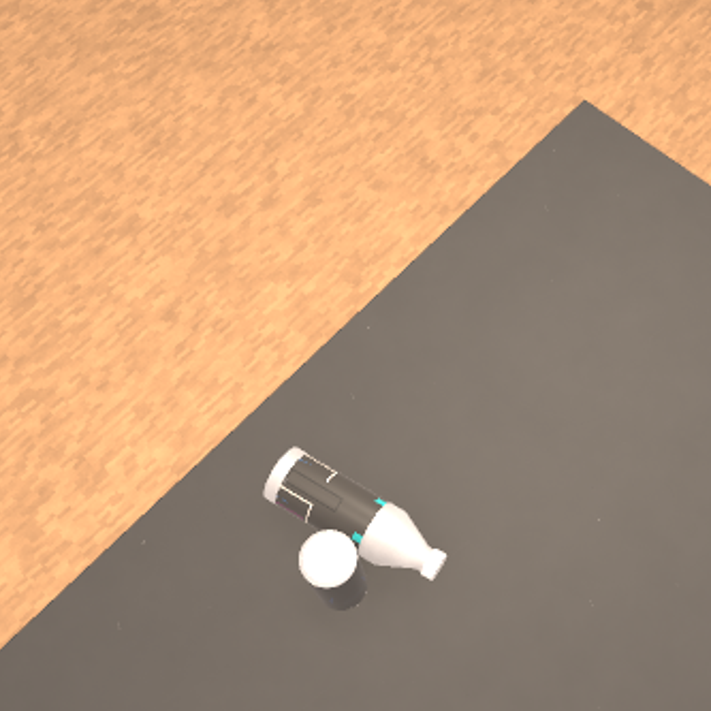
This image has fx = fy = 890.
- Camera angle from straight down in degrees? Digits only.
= 26
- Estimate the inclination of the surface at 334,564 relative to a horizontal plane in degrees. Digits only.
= 1
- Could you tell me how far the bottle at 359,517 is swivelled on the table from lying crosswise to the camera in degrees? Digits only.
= 33
